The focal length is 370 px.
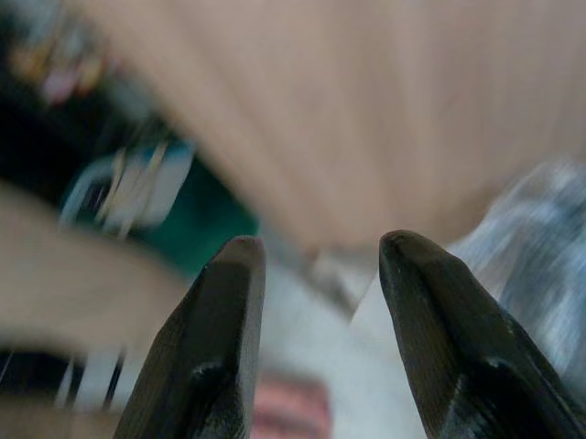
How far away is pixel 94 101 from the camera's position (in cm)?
84.3

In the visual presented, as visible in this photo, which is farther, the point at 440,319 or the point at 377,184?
the point at 377,184

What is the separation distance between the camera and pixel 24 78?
2.763 feet

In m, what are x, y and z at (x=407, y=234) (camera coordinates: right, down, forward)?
(0.029, 0.004, 0.095)

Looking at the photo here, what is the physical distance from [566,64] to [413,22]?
0.15 m

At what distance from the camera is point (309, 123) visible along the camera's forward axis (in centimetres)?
43.1

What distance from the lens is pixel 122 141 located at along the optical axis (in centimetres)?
92.4

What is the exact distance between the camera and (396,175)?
499 millimetres

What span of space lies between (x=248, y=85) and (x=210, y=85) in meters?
0.04

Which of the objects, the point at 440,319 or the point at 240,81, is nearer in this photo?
the point at 440,319

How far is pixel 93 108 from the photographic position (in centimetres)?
85.3

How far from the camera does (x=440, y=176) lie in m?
0.49

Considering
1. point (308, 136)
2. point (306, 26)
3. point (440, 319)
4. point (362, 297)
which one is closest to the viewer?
point (440, 319)

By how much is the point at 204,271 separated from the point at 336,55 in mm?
325

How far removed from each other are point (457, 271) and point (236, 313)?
4.4cm

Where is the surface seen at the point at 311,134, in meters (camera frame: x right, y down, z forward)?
(0.021, -0.102, 0.447)

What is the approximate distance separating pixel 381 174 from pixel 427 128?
0.318ft

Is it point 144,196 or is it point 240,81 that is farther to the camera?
point 144,196

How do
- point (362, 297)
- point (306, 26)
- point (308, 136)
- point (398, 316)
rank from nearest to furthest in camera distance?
1. point (398, 316)
2. point (306, 26)
3. point (308, 136)
4. point (362, 297)

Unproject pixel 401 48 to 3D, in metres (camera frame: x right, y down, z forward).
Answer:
(0.098, -0.157, 0.336)

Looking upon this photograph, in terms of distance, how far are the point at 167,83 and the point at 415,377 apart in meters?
0.40

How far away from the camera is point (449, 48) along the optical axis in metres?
0.33

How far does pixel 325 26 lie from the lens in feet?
1.06
